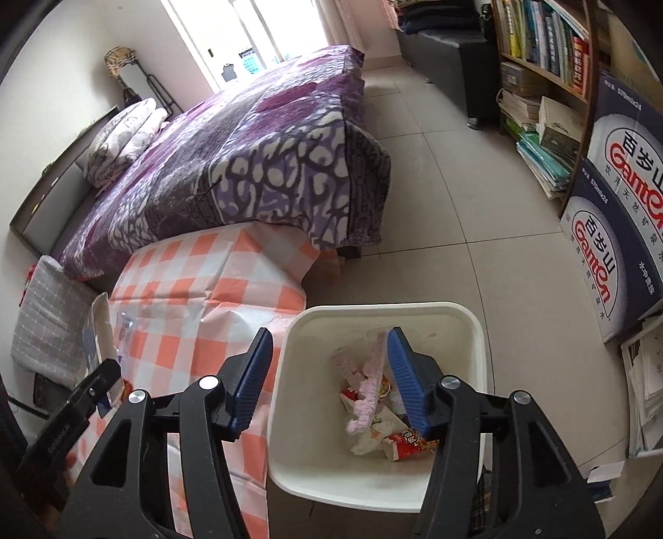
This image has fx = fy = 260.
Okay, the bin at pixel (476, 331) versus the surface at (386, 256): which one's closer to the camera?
bin at pixel (476, 331)
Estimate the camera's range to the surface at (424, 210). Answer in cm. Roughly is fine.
69
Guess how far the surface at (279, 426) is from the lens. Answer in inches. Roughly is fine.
10
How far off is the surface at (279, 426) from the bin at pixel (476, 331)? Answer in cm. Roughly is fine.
24
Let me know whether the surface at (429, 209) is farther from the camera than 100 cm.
nope
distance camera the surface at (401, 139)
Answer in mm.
927
